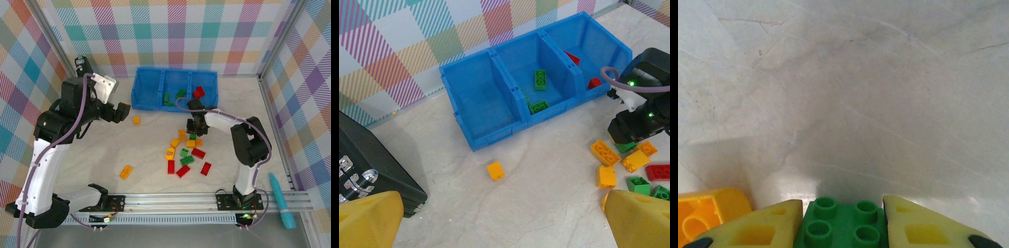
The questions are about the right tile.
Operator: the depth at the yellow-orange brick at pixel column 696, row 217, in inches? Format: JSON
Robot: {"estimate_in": 3.7}
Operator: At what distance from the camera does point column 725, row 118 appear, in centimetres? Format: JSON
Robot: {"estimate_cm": 10.6}
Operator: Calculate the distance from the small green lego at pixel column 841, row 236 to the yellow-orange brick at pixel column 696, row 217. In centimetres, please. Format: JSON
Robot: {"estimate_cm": 5.9}
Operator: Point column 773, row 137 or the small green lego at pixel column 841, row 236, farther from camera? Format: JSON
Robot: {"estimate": "point column 773, row 137"}
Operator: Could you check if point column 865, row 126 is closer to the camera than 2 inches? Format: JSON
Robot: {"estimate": false}
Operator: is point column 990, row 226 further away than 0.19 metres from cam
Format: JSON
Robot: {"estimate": false}
